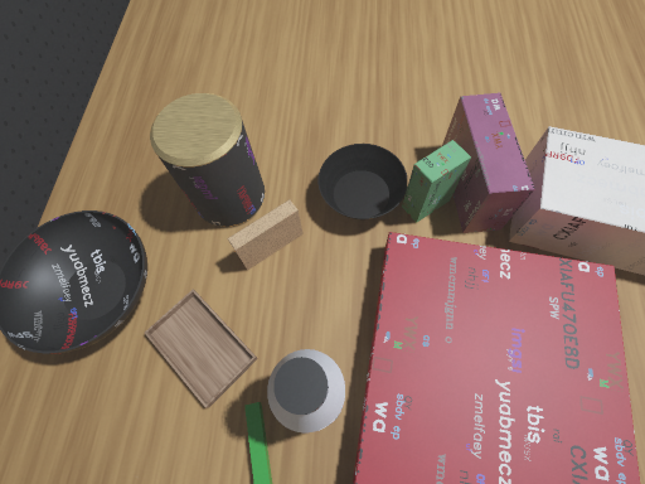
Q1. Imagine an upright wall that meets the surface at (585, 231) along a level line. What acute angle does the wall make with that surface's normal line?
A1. 90 degrees

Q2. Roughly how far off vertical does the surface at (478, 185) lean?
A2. 0 degrees

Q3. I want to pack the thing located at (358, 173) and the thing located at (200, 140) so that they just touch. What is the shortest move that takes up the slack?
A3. 0.06 m

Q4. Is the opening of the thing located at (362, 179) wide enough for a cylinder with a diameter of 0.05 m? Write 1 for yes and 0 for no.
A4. 1

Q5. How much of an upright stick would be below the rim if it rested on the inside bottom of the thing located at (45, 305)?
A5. 0.04 m

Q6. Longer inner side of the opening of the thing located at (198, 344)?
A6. 0.08 m

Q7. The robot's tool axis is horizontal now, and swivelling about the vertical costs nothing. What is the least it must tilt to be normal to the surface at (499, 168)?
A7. 90 degrees

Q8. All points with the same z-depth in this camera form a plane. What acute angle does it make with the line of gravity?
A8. 65 degrees

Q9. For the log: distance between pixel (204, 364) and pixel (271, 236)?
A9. 0.13 m

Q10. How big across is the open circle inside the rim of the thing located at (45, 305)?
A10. 0.13 m

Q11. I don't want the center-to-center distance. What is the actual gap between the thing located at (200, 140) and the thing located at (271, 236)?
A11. 0.03 m

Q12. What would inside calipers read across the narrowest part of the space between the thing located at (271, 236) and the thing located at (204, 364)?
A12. 0.05 m

